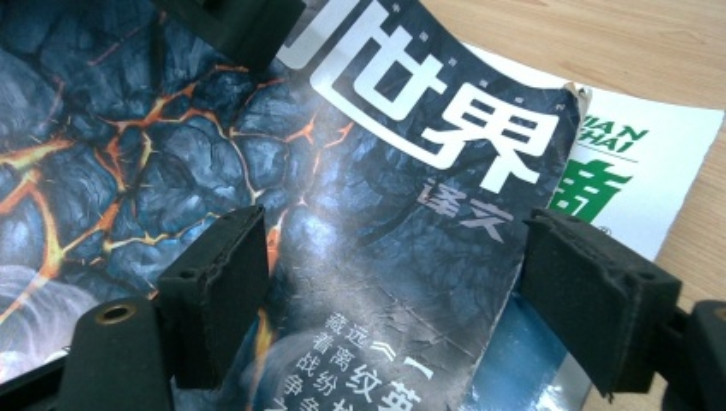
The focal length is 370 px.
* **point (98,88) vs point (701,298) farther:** point (98,88)
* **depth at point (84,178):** 12.3 centimetres
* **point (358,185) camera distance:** 10.9 centimetres
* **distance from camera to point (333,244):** 10.1 centimetres
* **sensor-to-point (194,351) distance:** 6.2 centimetres
